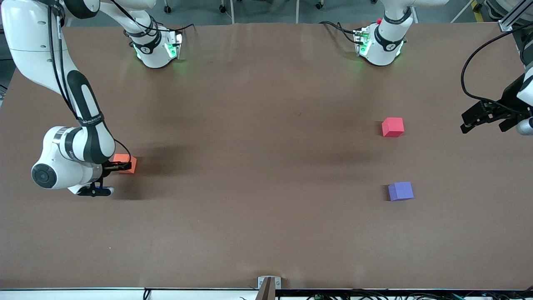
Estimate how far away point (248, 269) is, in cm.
97.6
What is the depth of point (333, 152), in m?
1.127
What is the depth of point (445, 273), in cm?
96.2
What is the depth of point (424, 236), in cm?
101.0
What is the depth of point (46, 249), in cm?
101.2
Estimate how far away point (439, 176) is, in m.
1.087
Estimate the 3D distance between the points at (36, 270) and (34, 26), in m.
0.863
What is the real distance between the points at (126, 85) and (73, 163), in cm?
58.8
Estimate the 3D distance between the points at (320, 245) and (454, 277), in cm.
47.0
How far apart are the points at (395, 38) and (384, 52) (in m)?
0.082
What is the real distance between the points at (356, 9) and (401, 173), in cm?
194.6
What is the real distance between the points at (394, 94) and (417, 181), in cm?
39.5
